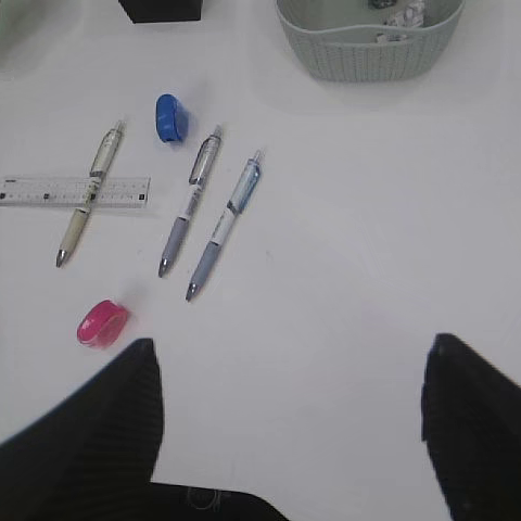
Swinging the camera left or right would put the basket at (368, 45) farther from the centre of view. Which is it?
Left

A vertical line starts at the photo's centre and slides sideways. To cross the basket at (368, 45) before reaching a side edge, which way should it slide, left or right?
Right

